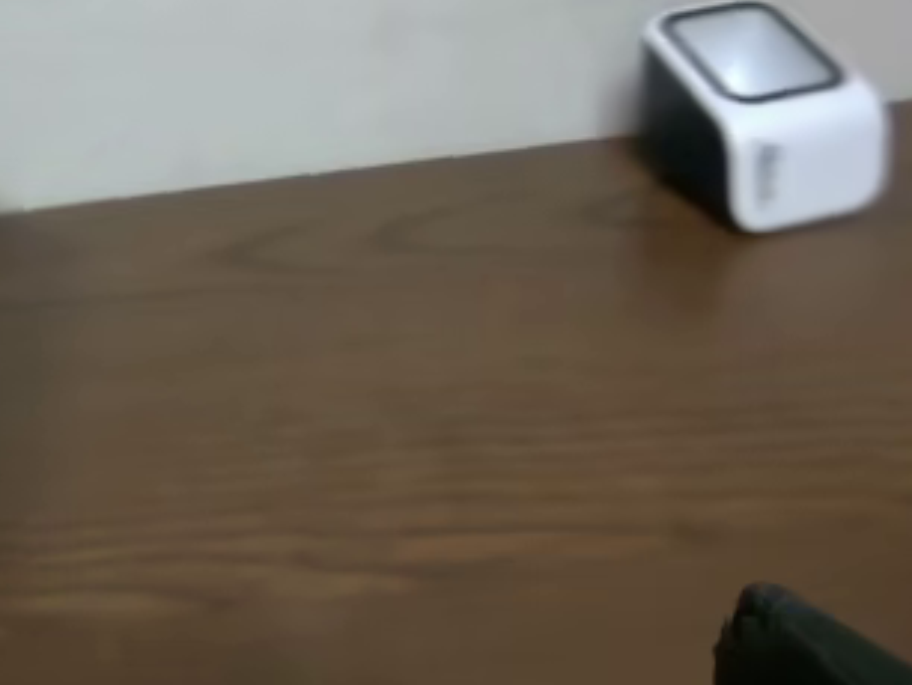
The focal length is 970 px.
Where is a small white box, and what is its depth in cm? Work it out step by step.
Location: (764, 117)
Endpoints: (645, 116), (886, 116)
Size in the image = 886 - 645 = 241 px
True size ≈ 12.1 cm
Depth = focal length × true size / size in the image = 970 × 12.1 / 241 = 48.7 cm
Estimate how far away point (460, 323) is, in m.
0.454
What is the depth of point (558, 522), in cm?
33.6
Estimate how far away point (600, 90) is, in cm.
61.3
